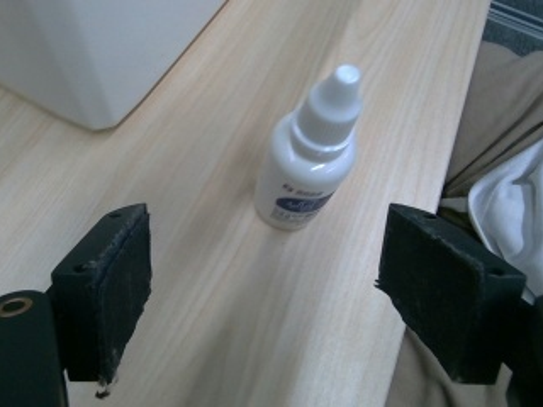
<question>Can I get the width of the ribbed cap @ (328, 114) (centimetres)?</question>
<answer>approx. 1.5 centimetres</answer>
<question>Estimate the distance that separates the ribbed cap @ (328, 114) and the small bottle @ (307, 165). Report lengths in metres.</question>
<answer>approx. 0.022 metres</answer>
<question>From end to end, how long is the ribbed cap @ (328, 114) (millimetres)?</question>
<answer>approx. 24 millimetres</answer>
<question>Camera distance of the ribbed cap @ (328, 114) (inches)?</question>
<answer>approx. 4.0 inches</answer>
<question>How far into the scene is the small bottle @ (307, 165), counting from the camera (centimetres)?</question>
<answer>approx. 12.1 centimetres</answer>
